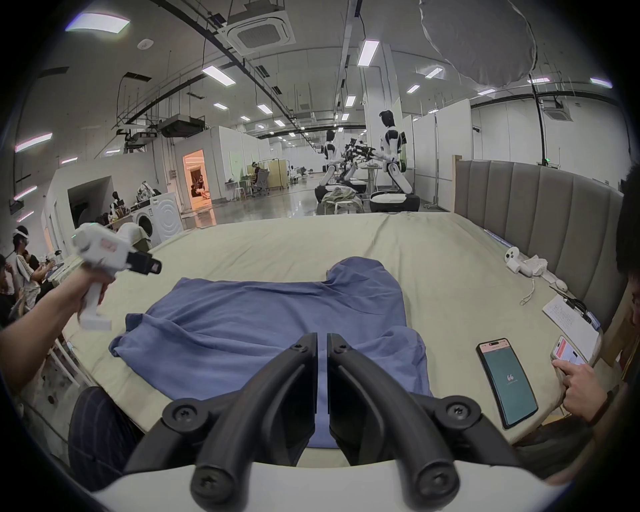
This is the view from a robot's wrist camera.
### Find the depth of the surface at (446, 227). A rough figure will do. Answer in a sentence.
The surface at (446, 227) appears at a camera distance of 31 in.

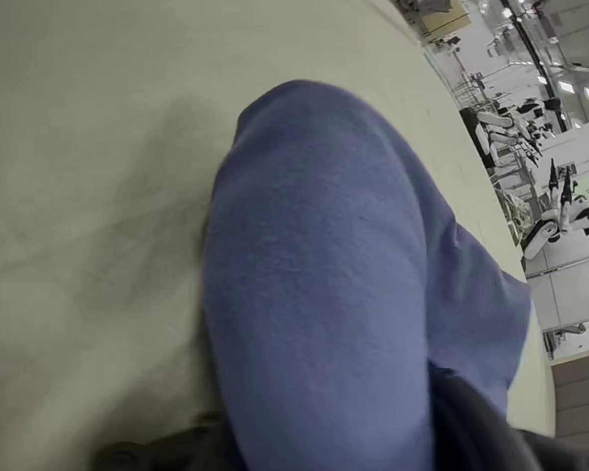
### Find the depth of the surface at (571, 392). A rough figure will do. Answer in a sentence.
The surface at (571, 392) appears at a camera distance of 31 in.

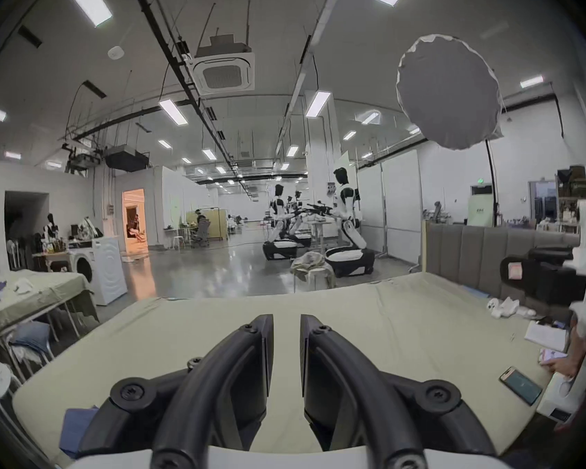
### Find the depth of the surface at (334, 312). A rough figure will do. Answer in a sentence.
The surface at (334, 312) appears at a camera distance of 34 in.

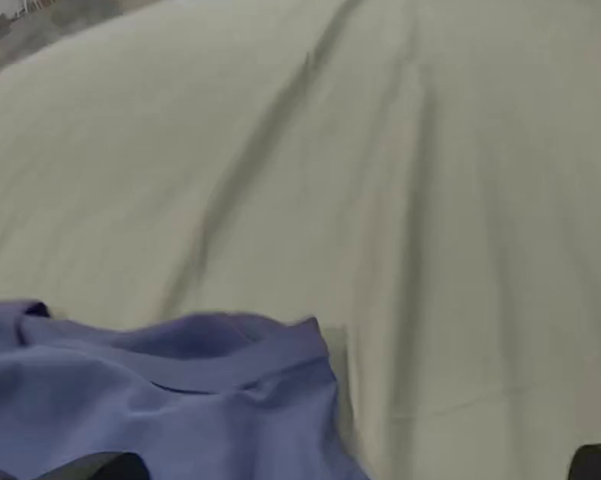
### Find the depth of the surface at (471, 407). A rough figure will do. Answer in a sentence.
The surface at (471, 407) appears at a camera distance of 6 in.

